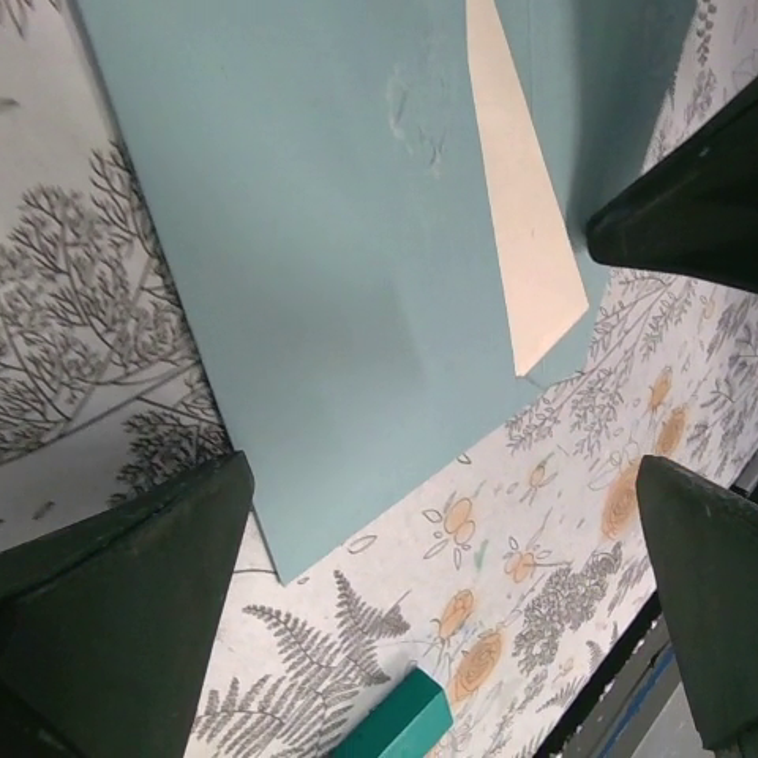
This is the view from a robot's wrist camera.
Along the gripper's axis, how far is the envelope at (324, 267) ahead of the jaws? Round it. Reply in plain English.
4 centimetres along the approach axis.
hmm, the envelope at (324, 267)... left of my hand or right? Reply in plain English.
Left, no doubt.
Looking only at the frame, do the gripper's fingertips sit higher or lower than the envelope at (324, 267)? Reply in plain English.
The gripper's fingertips are lower in the frame.
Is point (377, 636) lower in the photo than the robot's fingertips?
Yes.
